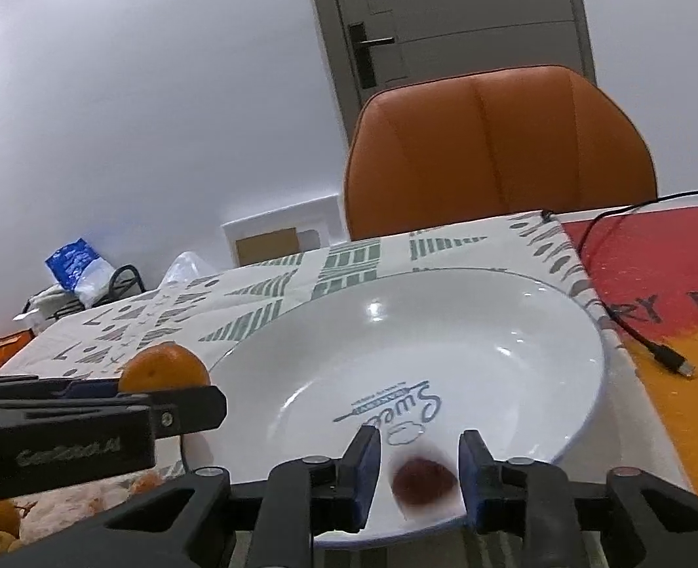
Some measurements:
### Looking from the camera, how much further away is pixel (198, 48) than pixel (552, 319)? Report lengths in m. Number only.
1.342

### Looking from the camera, how much further away is pixel (480, 234) than pixel (553, 559)? Report lengths in m. Number only.
0.400

### Looking from the camera, how much further away is pixel (520, 56) than pixel (265, 309)? Report lengths in m. Number only.
1.027

### How far away does pixel (205, 326) sit from the point where this was shot? Report lengths in m. Number only.
0.424

